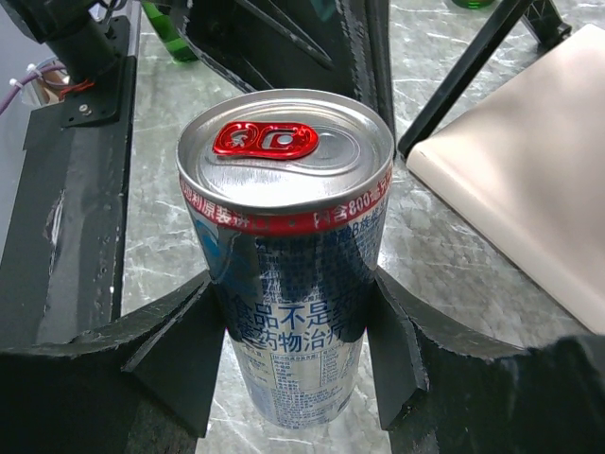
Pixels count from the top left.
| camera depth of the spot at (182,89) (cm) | 45.1 |
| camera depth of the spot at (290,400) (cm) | 13.0 |
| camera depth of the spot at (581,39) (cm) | 36.8 |
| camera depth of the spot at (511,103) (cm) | 34.5 |
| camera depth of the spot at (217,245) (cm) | 8.8 |
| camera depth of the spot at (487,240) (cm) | 31.5 |
